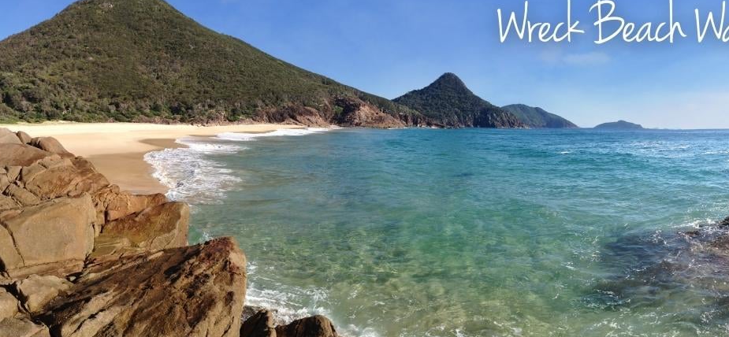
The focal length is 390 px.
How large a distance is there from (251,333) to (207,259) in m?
1.39

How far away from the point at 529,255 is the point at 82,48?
97157 millimetres

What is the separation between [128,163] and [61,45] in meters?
79.1

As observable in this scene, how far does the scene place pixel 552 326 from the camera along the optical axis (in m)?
6.41

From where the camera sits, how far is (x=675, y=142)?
6082cm

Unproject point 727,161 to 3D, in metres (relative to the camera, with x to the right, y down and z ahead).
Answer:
(27.45, -0.50, 28.51)

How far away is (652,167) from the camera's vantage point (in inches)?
1037

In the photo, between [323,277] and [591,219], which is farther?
[591,219]

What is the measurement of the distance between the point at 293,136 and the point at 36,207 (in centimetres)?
5809

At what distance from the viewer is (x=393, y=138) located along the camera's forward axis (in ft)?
228

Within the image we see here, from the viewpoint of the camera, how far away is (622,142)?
214 ft

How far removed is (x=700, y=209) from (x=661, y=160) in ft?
71.8

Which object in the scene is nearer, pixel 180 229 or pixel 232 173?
pixel 180 229

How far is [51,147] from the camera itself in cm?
1071

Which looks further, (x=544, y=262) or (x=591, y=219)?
(x=591, y=219)

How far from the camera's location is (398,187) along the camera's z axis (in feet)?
59.6

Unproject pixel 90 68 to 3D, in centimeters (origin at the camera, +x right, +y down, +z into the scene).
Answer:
(-5222, -1916, 7552)

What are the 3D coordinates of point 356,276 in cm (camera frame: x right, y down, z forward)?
(-16, 231, 827)

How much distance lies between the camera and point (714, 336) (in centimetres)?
597

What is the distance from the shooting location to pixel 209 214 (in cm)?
1223

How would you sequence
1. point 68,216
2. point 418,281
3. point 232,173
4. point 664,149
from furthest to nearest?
point 664,149 → point 232,173 → point 418,281 → point 68,216

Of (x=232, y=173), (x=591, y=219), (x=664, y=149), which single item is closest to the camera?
(x=591, y=219)

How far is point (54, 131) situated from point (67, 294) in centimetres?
3667
